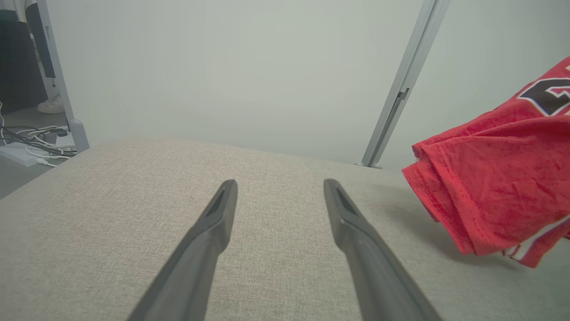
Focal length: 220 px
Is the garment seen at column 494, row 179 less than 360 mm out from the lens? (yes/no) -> Yes.
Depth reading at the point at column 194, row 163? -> Estimated at 348 mm.
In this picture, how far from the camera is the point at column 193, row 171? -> It's 327 mm away.
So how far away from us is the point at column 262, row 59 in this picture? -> The camera is 605 mm from the point at column 262, row 59.
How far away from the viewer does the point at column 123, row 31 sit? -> Roughly 557 mm.
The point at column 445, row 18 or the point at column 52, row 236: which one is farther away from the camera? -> the point at column 445, row 18
